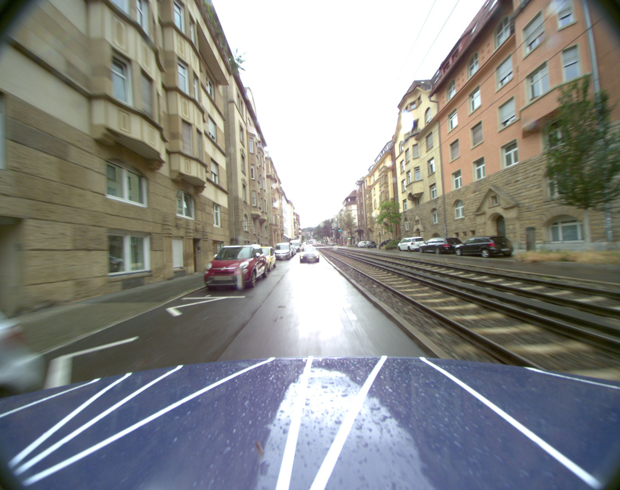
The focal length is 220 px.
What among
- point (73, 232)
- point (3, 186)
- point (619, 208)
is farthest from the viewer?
point (619, 208)

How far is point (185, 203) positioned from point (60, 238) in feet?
25.0

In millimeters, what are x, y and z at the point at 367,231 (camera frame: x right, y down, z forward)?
(15875, -4561, 61888)

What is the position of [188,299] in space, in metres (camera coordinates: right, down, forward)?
(-4.00, 1.70, 7.12)

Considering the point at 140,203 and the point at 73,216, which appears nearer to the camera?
the point at 73,216

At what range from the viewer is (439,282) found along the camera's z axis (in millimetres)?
7728

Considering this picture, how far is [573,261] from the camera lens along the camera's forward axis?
9638 millimetres

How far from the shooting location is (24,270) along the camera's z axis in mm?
5199

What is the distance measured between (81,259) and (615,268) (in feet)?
60.6

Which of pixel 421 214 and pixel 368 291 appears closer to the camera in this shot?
pixel 368 291

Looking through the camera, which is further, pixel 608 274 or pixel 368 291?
pixel 608 274

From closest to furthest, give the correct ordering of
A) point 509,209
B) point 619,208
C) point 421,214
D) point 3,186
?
point 3,186, point 619,208, point 509,209, point 421,214

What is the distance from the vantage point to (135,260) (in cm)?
995

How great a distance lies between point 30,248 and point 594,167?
20.0 metres

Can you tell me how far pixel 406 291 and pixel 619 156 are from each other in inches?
464

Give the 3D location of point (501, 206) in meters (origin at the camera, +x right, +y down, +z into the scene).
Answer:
(15.89, -3.43, 18.17)

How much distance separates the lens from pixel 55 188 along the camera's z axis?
5.88 metres

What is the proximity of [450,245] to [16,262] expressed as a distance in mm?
23128

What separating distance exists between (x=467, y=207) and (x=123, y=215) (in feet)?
88.7

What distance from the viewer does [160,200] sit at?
10.1 m

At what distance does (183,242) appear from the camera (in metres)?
11.7

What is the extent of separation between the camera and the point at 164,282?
32.5 feet

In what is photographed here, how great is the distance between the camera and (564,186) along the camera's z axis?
32.8ft
